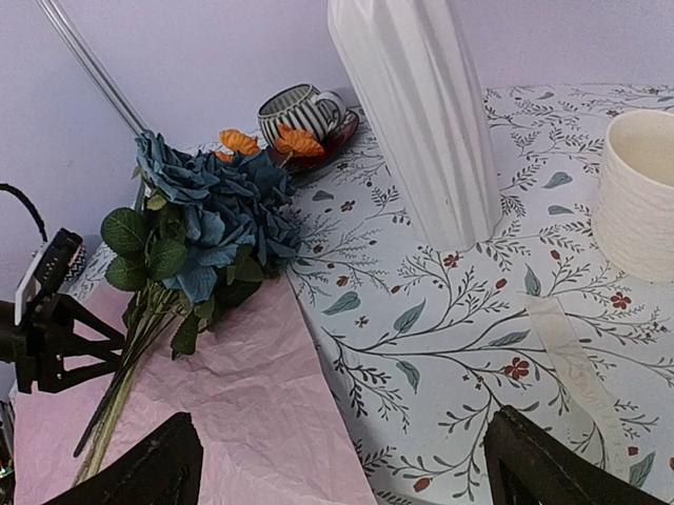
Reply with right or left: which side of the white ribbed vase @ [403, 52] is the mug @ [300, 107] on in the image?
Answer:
left
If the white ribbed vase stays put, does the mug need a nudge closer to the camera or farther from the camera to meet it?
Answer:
closer
